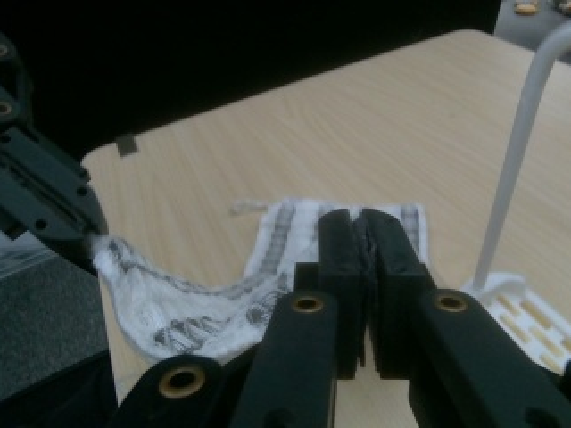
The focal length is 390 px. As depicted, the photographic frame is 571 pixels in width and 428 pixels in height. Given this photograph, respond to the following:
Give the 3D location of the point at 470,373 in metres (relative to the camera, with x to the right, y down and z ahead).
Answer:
(0.025, 0.022, 0.050)

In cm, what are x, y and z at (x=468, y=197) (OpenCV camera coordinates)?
(16.3, -1.5, 33.1)

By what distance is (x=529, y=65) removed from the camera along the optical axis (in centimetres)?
48.1

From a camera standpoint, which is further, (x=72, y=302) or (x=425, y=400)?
(x=72, y=302)

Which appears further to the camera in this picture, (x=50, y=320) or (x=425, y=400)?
(x=50, y=320)

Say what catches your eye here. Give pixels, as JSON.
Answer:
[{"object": "cloth", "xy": [173, 309]}]

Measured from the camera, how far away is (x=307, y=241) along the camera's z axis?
31.9 centimetres

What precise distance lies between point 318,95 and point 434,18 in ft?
3.71

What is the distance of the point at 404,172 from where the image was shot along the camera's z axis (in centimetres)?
36.6

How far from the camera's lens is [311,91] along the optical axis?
1.637 feet

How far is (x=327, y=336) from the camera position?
0.06m

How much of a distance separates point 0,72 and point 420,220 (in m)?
0.28

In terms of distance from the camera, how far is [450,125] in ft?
1.34

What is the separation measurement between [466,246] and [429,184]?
77 millimetres

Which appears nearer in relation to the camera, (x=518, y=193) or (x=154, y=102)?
(x=518, y=193)

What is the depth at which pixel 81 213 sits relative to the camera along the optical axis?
0.13 m

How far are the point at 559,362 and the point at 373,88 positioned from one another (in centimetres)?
37.2

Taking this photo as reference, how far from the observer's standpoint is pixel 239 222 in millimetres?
350
